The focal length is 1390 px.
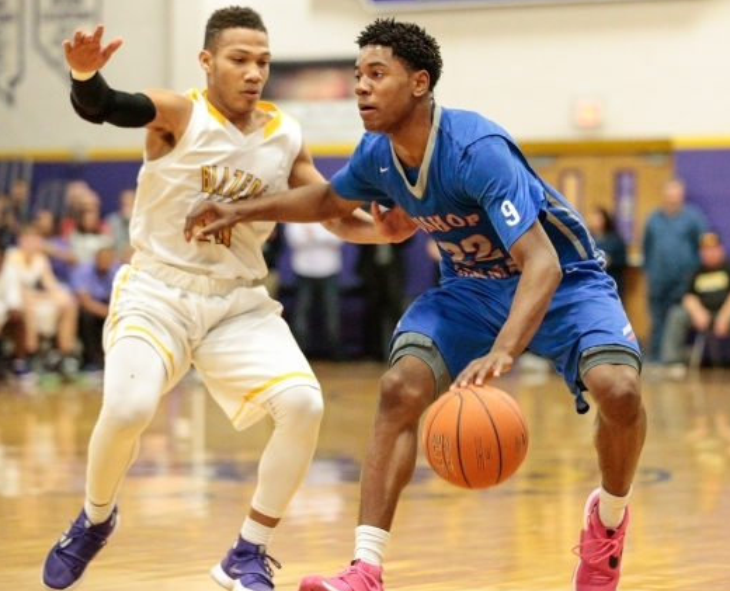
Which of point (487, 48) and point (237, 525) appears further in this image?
point (487, 48)

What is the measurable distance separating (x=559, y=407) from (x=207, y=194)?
7235 millimetres

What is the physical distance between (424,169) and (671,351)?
1181 cm

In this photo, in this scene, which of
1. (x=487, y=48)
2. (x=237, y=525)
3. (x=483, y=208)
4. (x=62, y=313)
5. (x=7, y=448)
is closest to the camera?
(x=483, y=208)

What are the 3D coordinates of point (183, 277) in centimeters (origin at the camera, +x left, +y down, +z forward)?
(71, -7, 543)

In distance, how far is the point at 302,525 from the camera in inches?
266

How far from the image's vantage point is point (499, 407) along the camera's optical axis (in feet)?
14.8

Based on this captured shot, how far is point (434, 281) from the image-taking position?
57.2 ft

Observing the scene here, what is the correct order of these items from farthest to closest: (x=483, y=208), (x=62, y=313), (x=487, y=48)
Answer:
(x=487, y=48) → (x=62, y=313) → (x=483, y=208)

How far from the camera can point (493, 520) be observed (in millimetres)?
6878

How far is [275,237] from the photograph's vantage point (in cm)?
1726

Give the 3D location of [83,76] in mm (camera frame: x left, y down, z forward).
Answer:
(1016, -790, 5029)

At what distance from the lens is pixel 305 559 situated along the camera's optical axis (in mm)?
5921

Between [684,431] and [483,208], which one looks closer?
[483,208]

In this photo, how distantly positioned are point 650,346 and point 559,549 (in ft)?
35.1

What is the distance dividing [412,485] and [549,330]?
10.8ft

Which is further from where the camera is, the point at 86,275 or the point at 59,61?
the point at 59,61

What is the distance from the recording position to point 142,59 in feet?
61.8

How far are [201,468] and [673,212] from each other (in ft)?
30.2

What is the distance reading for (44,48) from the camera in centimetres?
1958

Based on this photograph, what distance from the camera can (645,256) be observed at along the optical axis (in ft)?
54.1

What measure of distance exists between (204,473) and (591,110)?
1023 cm

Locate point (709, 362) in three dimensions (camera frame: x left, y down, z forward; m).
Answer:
(-4.14, 0.81, 16.74)
